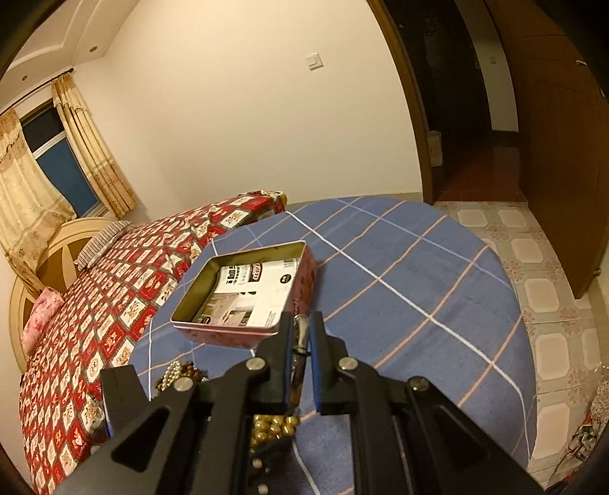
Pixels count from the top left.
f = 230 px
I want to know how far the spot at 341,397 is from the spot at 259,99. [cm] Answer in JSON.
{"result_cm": 165}
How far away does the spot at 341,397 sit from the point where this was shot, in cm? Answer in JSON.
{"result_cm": 7}
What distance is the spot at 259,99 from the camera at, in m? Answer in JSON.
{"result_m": 1.26}
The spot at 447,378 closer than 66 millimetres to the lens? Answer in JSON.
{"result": false}
